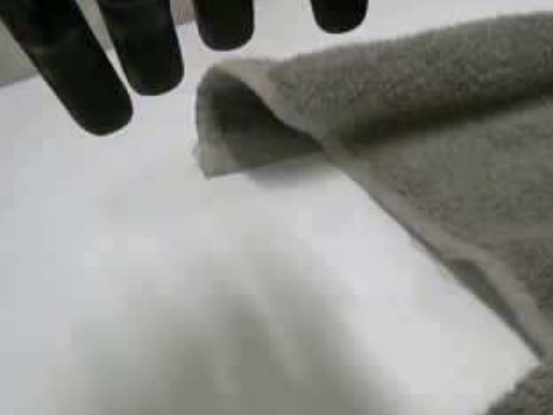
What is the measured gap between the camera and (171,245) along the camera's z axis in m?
0.312

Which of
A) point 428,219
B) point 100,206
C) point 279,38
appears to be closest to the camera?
point 428,219

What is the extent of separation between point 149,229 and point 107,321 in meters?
0.065

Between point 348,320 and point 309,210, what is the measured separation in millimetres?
79

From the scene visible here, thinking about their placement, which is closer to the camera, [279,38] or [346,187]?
[346,187]

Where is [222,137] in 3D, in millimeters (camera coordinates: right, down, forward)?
(-26, -35, 363)

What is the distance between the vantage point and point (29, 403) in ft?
0.804

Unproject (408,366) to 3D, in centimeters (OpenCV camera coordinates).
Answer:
(4.2, 5.0, 21.3)

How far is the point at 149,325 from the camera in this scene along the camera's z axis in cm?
26.6

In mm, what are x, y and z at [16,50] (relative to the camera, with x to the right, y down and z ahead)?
(-210, -126, 612)

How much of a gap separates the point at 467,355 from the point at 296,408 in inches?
2.20

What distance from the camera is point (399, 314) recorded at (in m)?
0.235

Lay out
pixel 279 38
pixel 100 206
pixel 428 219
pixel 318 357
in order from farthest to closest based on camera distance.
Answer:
pixel 279 38
pixel 100 206
pixel 428 219
pixel 318 357

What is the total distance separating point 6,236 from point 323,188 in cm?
15.9

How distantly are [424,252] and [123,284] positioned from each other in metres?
0.125

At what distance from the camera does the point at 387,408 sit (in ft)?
0.662

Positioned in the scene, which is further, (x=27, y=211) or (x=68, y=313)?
(x=27, y=211)

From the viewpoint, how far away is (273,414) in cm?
21.1

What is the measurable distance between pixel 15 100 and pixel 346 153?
34.0 centimetres

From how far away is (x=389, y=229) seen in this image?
27.9cm

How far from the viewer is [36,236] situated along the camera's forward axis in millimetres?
350

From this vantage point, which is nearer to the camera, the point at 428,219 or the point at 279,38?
the point at 428,219

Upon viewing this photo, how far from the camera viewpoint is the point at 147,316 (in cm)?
27.1
